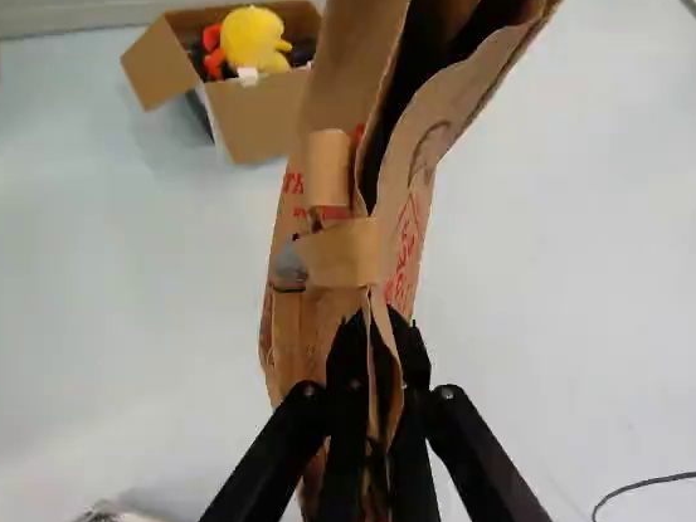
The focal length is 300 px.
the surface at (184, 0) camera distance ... 46 in.
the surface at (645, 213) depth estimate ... 56 in.
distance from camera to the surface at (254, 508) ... 3 in.
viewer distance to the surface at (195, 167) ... 40 in.
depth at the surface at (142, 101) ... 33 in.
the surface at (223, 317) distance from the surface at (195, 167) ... 20 in.
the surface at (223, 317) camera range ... 34 in.
